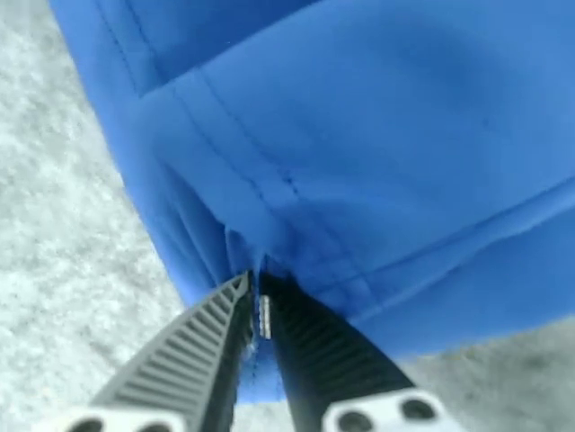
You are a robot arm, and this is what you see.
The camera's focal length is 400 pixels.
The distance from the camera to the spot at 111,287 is 4.7 inches.
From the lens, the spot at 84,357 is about 5.1 inches away.
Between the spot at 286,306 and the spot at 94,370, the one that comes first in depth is the spot at 286,306.
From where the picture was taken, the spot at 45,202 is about 4.2 inches away.
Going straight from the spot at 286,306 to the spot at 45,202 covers 2.7 inches.
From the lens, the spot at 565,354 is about 5.6 inches away.
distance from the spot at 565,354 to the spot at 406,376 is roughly 3.6 inches
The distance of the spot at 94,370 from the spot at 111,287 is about 1.3 inches.
